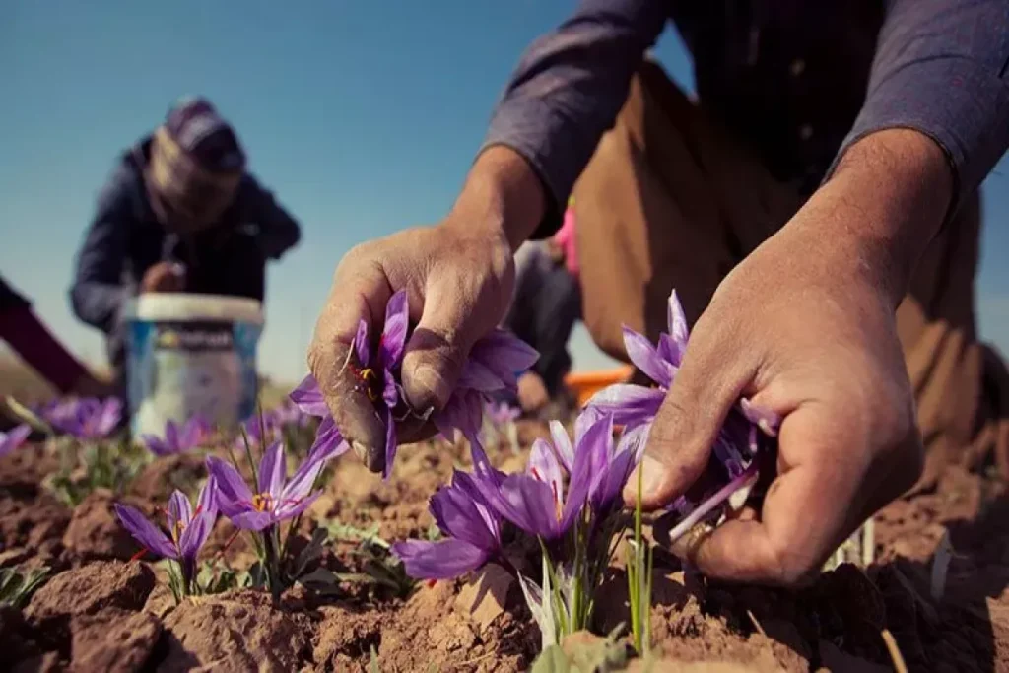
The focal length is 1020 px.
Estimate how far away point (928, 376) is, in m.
1.660
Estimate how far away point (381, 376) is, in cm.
95.0
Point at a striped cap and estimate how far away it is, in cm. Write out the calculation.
Position in the image: (205, 135)
Endpoints: (174, 103), (239, 169)
Size in pixels = √((239 - 174)² + (169 - 103)²) = 93 px
Actual size ≈ 21.3 cm
Depth = focal length · actual size / size in pixels = 1020 · 21.3 / 93 = 233.6 cm
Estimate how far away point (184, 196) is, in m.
2.376
